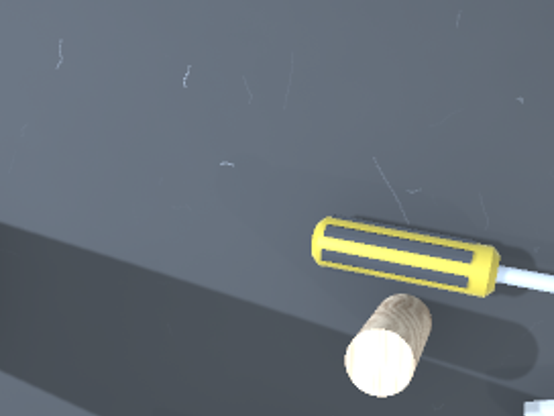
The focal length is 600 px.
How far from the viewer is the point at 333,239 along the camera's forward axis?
0.737 feet

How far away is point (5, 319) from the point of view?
1.008ft

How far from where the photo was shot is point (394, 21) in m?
0.228

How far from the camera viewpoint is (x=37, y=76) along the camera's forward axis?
0.286 m

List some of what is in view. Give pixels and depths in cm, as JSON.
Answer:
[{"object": "cylinder", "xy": [390, 345], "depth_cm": 19.2}, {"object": "screwdriver", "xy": [445, 264], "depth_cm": 20.9}]

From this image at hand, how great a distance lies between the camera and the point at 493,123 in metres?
0.217
